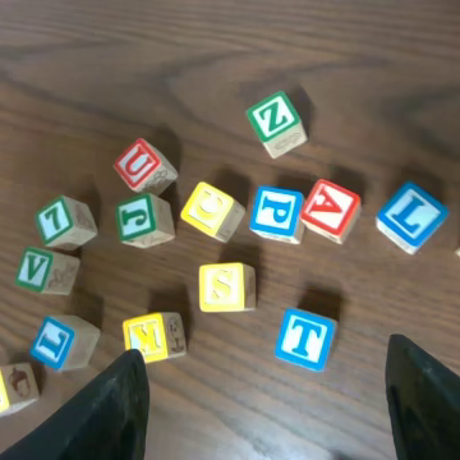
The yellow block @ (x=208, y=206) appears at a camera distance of 284 mm.
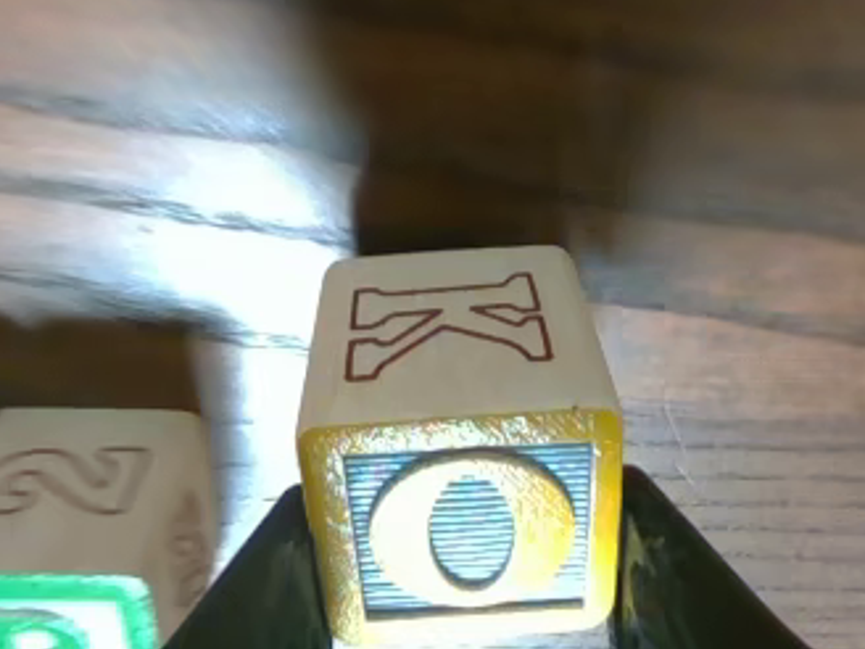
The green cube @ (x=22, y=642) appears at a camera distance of 100 mm.
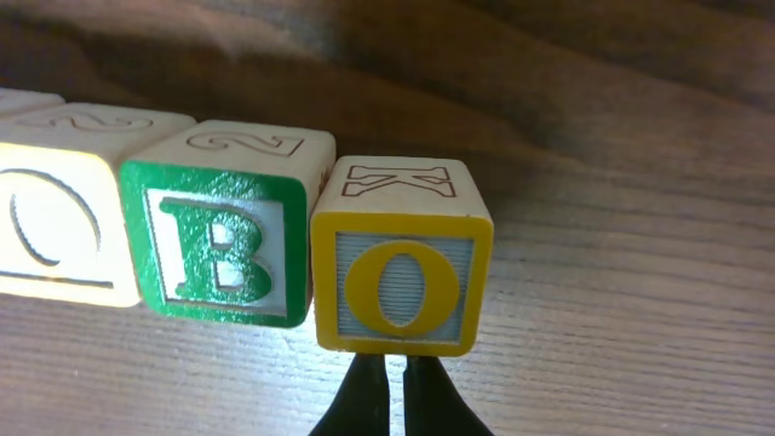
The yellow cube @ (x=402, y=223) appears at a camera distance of 63 mm.
